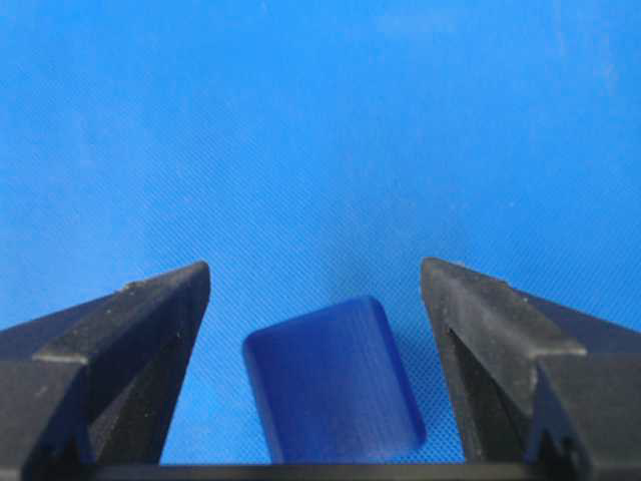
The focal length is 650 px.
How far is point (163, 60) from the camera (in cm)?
24.4
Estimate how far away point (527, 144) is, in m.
0.217
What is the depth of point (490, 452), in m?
0.118
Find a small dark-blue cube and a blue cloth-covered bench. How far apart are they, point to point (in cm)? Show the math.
Small dark-blue cube: pixel (333, 379), depth ≈ 16.2 cm
Blue cloth-covered bench: pixel (300, 130), depth ≈ 22.9 cm
Offset across the image ≈ 7.4 cm
Depth offset = 22.9 - 16.2 = 6.7 cm
Distance = √(offset across the image² + depth offset²) = √(7.4² + 6.7²) = 10.0 cm
